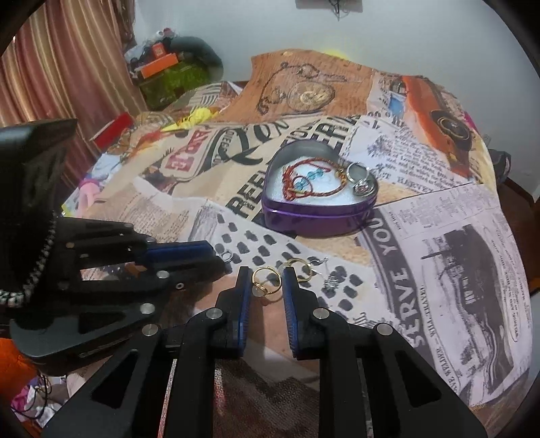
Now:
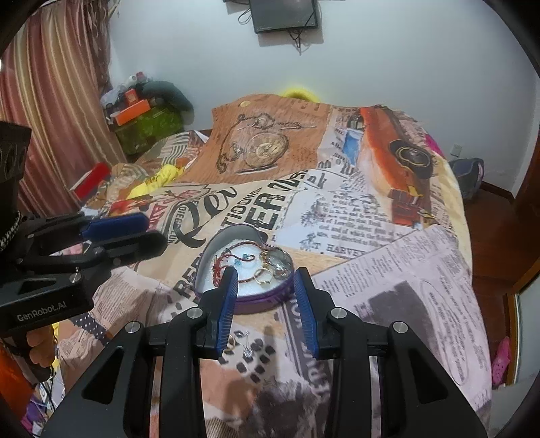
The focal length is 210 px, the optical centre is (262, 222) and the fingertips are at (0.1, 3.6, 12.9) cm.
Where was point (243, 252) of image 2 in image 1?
[317, 167]
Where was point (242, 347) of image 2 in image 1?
[320, 277]
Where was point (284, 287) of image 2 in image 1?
[364, 208]
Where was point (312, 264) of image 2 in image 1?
[385, 192]
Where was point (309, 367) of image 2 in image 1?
[401, 301]
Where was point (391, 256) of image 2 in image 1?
[455, 199]
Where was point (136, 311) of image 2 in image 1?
[172, 236]
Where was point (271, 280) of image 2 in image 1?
[352, 196]
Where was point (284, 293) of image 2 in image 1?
[363, 217]
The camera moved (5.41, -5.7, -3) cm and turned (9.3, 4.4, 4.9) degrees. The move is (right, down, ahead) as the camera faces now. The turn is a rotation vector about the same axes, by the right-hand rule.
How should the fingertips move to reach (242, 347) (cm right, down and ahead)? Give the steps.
In image 1: (320, 277)
Lens distortion: too large to triangulate
Depth by eye ≈ 16.8 cm
Right of the camera ≈ -1.9 cm
Down from the camera ≈ 11.6 cm
From the fingertips = (right, down, depth) - fingertips = (-1.9, 11.6, 16.8) - (0.1, 3.6, 12.9) = (-2.0, 8.0, 3.9) cm
Is that point where the fingertips would close? no
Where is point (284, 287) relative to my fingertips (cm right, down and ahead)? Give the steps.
In image 1: (364, 208)
Lens distortion: too large to triangulate
Depth by eye ≈ 19.1 cm
Right of the camera ≈ 2.1 cm
Down from the camera ≈ 6.2 cm
From the fingertips = (right, down, depth) - fingertips = (2.1, 6.2, 19.1) - (0.1, 3.6, 12.9) = (2.0, 2.6, 6.2) cm
Is that point where the fingertips would close? no
